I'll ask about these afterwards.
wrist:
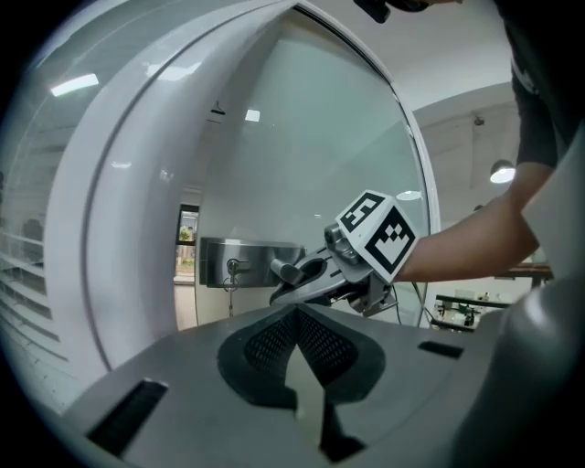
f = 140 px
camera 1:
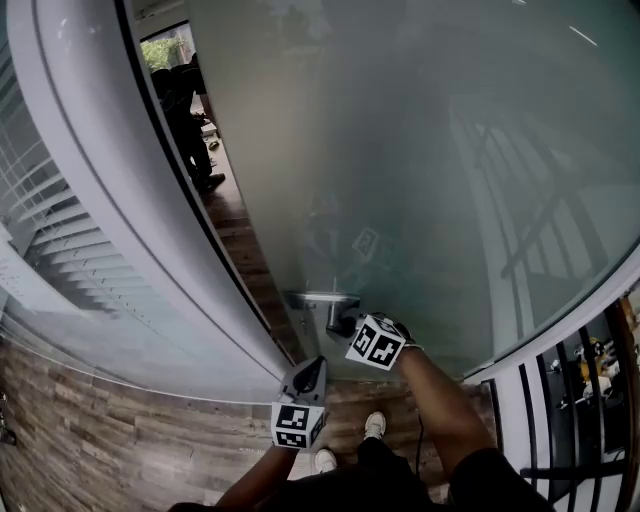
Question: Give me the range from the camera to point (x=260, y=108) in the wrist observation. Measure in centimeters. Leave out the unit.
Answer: 36.9

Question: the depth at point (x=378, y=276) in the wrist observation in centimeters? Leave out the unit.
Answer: 11.6

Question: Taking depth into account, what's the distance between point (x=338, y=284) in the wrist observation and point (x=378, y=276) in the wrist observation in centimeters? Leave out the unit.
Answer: 4.0

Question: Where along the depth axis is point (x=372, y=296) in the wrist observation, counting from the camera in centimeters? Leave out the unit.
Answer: 12.5

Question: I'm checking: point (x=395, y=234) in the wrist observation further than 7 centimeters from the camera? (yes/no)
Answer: Yes.

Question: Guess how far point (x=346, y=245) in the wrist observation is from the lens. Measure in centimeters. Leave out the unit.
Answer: 14.8

